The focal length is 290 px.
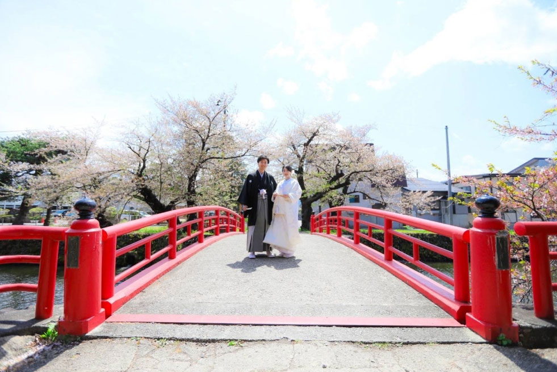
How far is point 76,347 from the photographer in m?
2.09

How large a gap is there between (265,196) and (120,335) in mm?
3214

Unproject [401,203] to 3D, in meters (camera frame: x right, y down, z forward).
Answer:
(8.25, 1.20, 19.60)

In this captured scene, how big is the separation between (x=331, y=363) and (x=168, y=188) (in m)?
13.5

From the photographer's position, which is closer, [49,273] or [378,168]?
[49,273]

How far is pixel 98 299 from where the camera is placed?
93.2 inches

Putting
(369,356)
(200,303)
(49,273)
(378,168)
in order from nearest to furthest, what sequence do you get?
(369,356)
(49,273)
(200,303)
(378,168)

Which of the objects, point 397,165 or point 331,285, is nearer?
point 331,285

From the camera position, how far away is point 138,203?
19502mm

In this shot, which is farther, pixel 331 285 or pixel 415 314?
pixel 331 285

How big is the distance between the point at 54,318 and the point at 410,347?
2811 millimetres

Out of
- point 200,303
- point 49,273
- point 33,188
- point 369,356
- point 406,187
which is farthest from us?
point 406,187

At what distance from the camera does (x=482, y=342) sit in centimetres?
214

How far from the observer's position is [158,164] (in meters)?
14.4

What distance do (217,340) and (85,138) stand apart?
1718 centimetres

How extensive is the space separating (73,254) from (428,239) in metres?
17.9

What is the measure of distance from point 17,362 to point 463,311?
336 cm

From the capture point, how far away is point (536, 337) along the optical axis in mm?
2141

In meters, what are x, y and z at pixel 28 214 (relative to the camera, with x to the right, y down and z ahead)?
(-20.09, 2.31, 23.37)

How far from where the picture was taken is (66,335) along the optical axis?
7.18ft

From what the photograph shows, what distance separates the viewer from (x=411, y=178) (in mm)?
21139

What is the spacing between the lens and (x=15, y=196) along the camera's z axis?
50.0 ft

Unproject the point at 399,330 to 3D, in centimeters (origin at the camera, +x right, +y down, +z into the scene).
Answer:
(98, 117, 236)
